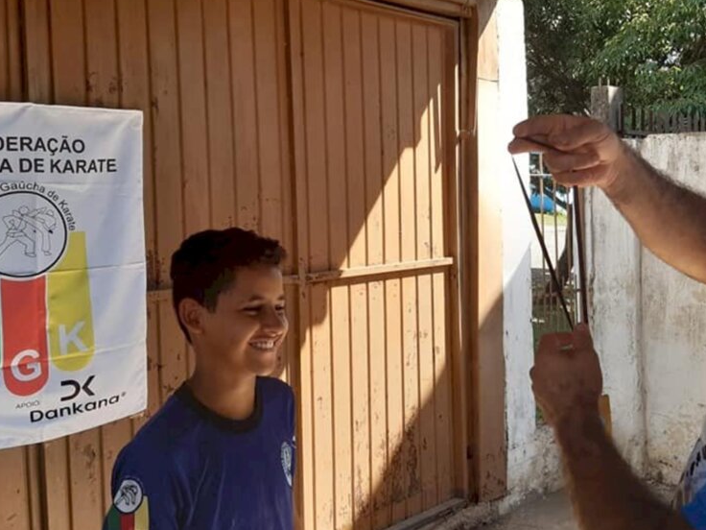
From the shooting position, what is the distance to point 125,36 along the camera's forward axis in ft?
9.71

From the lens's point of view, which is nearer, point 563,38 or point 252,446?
point 252,446

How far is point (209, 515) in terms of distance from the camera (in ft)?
5.58

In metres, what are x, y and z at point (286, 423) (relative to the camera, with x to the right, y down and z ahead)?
(-0.18, 0.43, 1.99)

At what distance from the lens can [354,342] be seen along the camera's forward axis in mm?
3866

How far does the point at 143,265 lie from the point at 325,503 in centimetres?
159

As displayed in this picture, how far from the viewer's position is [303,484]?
363cm

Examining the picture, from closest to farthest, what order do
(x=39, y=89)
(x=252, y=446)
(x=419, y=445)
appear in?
(x=252, y=446)
(x=39, y=89)
(x=419, y=445)

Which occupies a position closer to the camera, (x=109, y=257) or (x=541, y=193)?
(x=109, y=257)

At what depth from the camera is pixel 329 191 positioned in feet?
12.1

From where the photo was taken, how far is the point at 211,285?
1.94m

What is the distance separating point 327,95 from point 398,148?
0.56 meters

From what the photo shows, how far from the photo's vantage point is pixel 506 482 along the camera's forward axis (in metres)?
4.59

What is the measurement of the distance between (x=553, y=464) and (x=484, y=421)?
0.86 meters

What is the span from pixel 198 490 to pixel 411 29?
3.07 meters

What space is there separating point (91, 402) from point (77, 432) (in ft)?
0.40

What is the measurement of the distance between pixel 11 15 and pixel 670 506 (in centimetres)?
269

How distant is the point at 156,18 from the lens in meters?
3.04

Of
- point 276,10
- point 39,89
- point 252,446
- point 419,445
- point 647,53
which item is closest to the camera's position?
point 252,446

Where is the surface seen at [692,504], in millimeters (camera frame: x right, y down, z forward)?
(435, 307, 912)

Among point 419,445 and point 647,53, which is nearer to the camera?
point 419,445

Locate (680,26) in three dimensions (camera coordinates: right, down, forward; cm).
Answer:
(431, -314, 922)

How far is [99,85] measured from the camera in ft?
9.51
